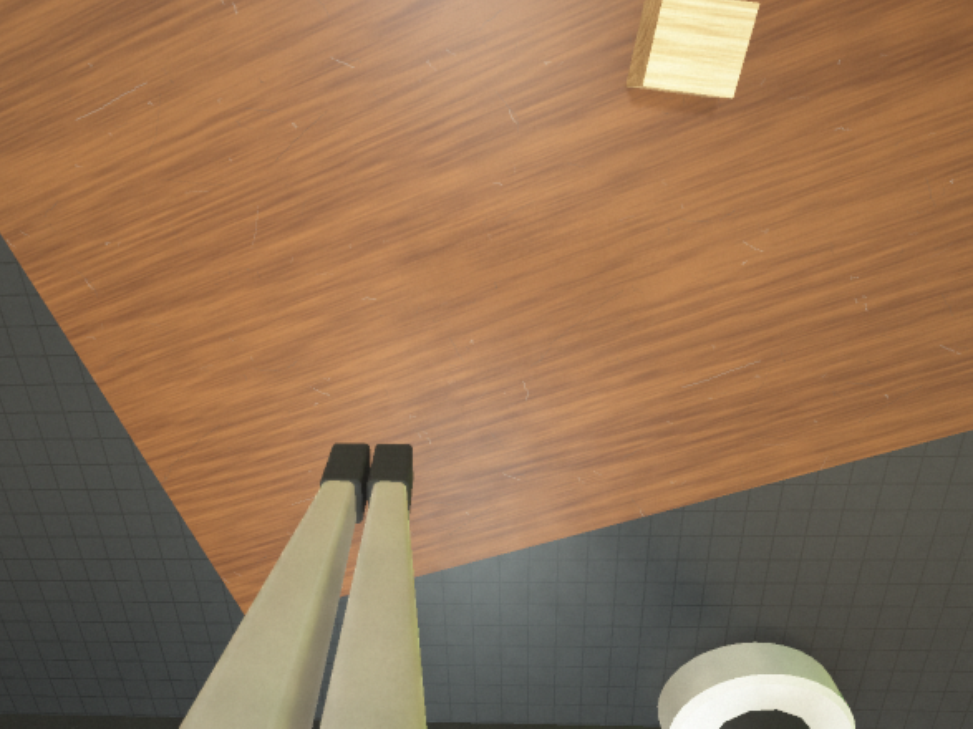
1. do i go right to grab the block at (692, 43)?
yes
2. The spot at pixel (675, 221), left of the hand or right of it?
right
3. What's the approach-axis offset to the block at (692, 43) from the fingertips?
3.6 in
